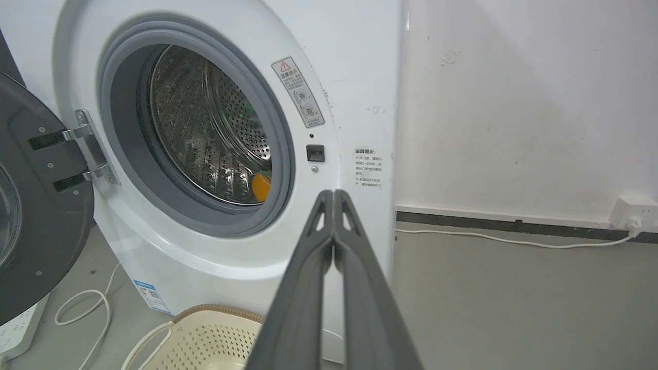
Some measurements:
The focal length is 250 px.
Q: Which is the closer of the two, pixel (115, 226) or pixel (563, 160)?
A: pixel (115, 226)
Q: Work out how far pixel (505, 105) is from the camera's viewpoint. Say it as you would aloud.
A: sixty-seven centimetres
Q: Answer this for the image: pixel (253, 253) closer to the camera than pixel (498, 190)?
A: yes
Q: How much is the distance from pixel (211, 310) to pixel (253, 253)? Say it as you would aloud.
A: eighteen centimetres
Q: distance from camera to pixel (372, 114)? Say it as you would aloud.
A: twenty-six centimetres
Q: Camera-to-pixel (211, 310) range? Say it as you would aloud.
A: fifty centimetres
